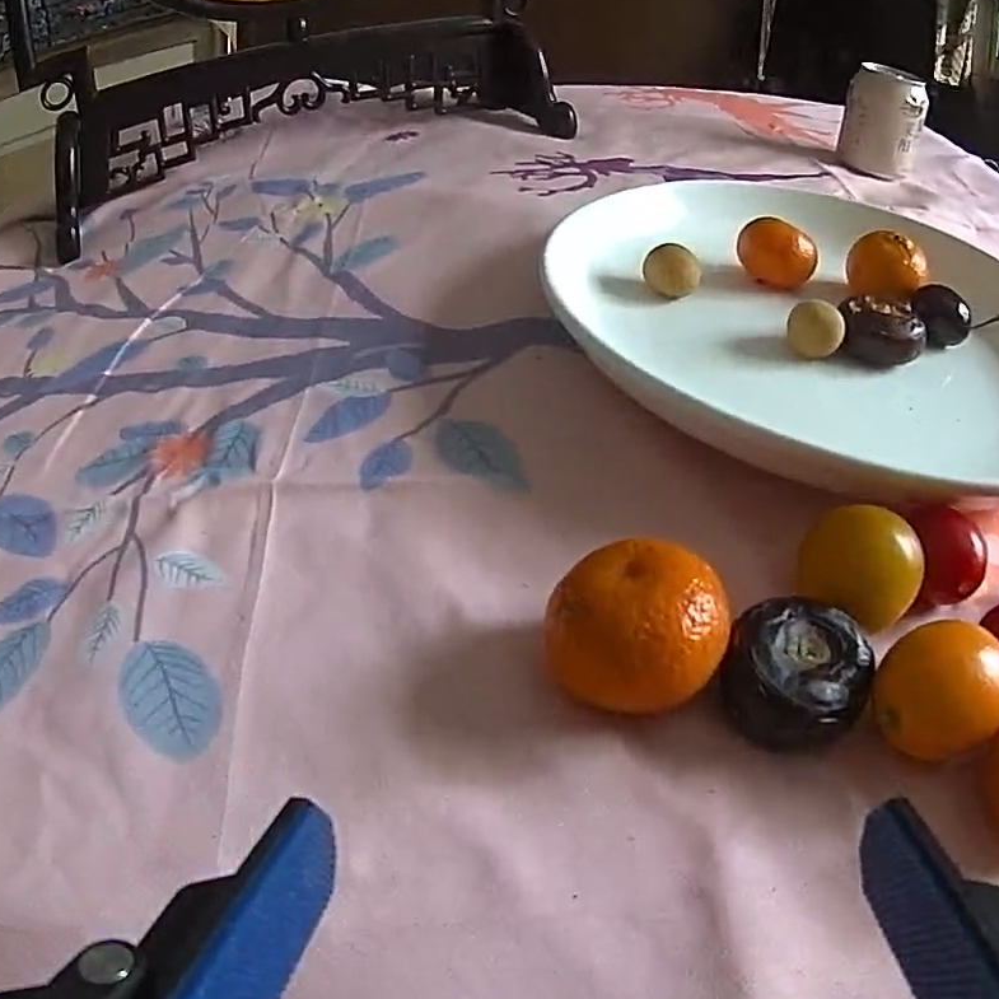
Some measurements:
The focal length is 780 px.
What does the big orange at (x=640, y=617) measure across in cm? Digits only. 4.3
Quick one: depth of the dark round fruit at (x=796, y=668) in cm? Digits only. 18.3
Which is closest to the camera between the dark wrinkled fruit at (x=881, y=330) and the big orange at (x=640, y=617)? big orange
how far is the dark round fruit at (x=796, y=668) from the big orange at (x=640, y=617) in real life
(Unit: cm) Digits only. 4.1
